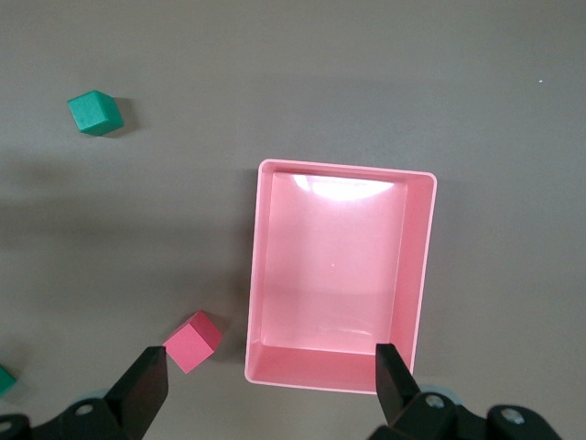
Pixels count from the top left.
Operator: How far from the camera would you say the pink bin at pixel (417, 275) is? [cm]
Robot: It's 50.7 centimeters away.
Operator: If I wanted my jaws lined up with the pink bin at pixel (417, 275), how far would I slide sideways? [cm]
Robot: It comes to 18.9 centimeters right.
